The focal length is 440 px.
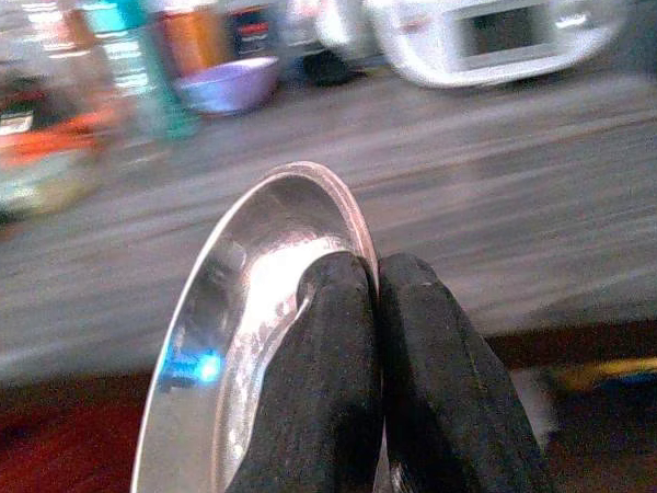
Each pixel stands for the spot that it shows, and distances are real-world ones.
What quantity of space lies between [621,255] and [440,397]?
0.825 feet

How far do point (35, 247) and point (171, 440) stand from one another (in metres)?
0.310

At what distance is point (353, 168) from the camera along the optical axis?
17.04 inches

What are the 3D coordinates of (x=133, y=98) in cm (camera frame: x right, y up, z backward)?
(-23.9, 18.1, -53.6)

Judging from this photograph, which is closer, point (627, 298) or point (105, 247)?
point (627, 298)

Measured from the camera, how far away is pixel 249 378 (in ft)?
0.652

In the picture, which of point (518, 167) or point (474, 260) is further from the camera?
point (518, 167)

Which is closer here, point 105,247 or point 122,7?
point 105,247

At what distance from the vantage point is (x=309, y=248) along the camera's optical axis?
176 millimetres

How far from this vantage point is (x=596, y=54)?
1.776 ft

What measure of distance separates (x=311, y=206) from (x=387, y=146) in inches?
12.75

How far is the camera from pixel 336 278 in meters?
0.082

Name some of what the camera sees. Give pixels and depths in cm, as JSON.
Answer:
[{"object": "teal bottle", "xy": [136, 62], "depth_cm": 52.6}]

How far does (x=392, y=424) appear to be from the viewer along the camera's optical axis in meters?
0.069

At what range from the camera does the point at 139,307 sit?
11.85 inches

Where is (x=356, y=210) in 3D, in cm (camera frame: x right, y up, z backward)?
(0.7, 0.9, -11.1)

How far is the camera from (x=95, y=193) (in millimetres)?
510

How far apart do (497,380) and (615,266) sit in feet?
0.764
